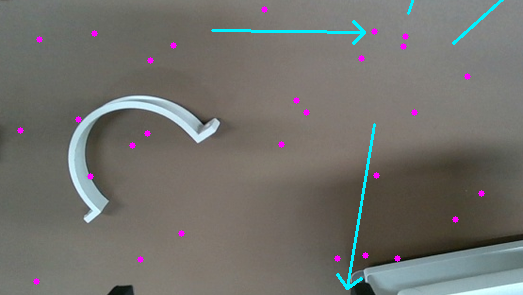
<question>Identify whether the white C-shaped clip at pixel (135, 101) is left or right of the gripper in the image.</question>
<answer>left</answer>
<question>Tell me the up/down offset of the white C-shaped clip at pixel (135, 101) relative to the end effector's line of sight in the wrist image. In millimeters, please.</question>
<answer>up by 96mm</answer>
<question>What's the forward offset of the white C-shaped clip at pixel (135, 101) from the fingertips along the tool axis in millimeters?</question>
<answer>220mm</answer>
